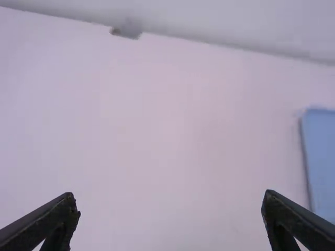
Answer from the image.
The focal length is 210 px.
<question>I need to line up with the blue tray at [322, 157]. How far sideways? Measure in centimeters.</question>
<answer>right 22.0</answer>
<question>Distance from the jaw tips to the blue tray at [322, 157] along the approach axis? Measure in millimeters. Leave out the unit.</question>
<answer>175</answer>
